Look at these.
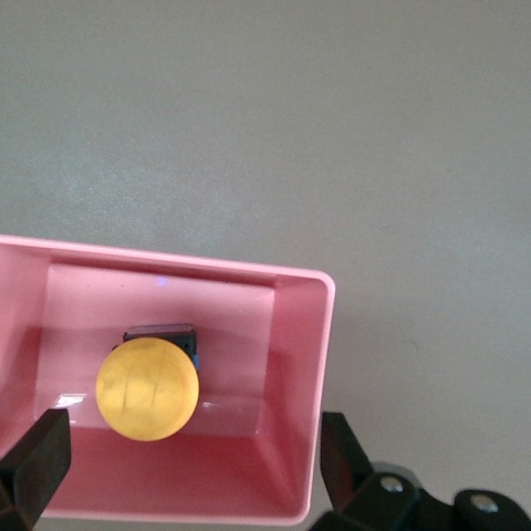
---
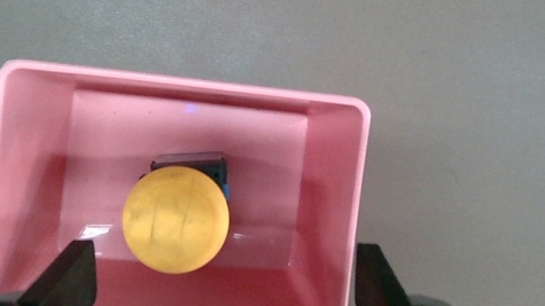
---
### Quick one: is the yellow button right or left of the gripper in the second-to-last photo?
Left

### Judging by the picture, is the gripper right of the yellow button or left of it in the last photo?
Right

